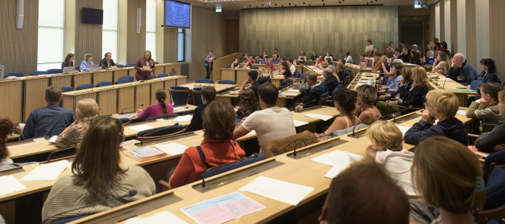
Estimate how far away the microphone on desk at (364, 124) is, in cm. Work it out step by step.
Opposite edges: (351, 134), (379, 114)
True size ≈ 39.3 cm
Apparent size = √((379 − 351)² + (134 − 114)²) = 34 px
Focal length ≈ 390 px
Depth = focal length × true size / apparent size = 390 × 39.3 / 34 = 450.8 cm
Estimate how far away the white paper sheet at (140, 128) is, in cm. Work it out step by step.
Opposite edges: (128, 127), (153, 128)
True size ≈ 31.4 cm
Apparent size = √((153 − 128)² + (128 − 127)²) = 25 px
Depth = focal length × true size / apparent size = 390 × 31.4 / 25 = 489.8 cm
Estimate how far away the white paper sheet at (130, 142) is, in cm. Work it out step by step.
Opposite edges: (120, 144), (140, 141)
True size ≈ 19.5 cm
Apparent size = √((140 − 120)² + (144 − 141)²) = 20 px
Depth = focal length × true size / apparent size = 390 × 19.5 / 20 = 380.2 cm
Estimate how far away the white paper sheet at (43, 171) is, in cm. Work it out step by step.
Opposite edges: (20, 178), (64, 170)
True size ≈ 33.5 cm
Apparent size = √((64 − 20)² + (178 − 170)²) = 45 px
Depth = focal length × true size / apparent size = 390 × 33.5 / 45 = 290.3 cm
